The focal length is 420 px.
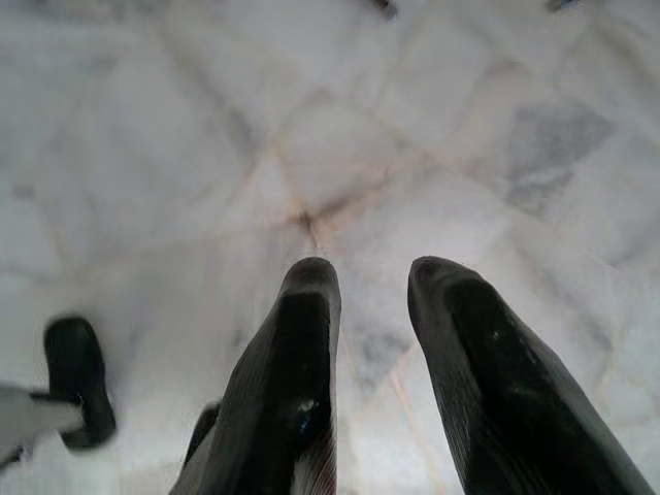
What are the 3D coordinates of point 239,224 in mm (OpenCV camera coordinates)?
(-149, -32, 686)

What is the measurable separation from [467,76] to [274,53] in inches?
14.88

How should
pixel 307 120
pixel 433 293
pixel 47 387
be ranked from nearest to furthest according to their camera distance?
pixel 433 293 < pixel 47 387 < pixel 307 120

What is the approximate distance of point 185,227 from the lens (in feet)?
2.222

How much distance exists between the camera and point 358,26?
0.829m

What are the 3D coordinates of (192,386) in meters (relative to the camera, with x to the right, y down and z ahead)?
(-0.206, 0.213, 0.621)

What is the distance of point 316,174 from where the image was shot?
0.717 meters

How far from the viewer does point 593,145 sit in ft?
2.617

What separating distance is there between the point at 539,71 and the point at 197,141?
0.673 meters

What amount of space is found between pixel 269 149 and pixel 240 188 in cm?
8.7

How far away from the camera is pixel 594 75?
82.4cm

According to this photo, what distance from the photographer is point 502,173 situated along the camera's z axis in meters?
0.757

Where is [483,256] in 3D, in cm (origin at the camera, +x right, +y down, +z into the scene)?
(25.9, 2.2, 70.7)

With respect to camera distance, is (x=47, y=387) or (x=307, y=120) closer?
(x=47, y=387)

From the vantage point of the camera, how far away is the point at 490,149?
771 millimetres

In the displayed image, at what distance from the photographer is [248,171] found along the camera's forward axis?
708 mm

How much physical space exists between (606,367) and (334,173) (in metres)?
0.554

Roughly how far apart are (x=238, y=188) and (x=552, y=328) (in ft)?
1.878

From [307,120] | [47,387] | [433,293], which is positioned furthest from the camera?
[307,120]

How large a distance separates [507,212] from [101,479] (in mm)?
758

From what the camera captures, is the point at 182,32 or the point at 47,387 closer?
the point at 47,387

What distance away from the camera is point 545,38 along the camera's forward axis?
0.833m

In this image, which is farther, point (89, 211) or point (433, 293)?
point (89, 211)
